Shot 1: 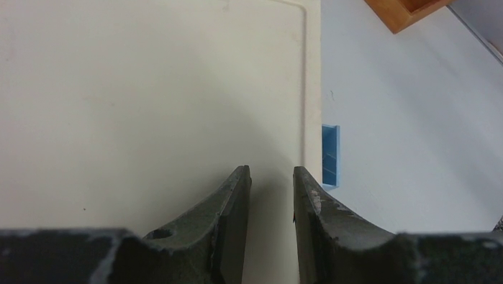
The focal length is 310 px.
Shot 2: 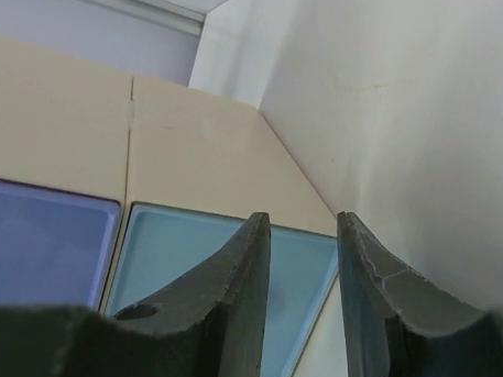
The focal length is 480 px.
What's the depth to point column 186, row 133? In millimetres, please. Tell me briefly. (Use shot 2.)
217 mm or so.
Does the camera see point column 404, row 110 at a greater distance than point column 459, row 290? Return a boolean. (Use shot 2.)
true
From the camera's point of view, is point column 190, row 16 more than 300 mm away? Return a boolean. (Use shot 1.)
false
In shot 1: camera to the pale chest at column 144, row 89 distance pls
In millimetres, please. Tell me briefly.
Roughly 163 mm.
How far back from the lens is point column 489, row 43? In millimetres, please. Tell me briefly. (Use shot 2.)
Close to 121 mm.
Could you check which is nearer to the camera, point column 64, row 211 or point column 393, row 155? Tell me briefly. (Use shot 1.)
Point column 64, row 211, by the look of it.
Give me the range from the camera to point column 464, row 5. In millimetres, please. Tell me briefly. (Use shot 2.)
134 mm, roughly.
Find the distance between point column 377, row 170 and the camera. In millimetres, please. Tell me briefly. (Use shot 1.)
Approximately 436 mm.
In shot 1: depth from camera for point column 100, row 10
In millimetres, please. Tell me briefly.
Approximately 172 mm.
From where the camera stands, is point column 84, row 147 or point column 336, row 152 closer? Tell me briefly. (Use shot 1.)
Point column 84, row 147 is closer.
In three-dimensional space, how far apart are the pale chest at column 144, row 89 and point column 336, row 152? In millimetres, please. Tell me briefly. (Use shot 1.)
254 mm
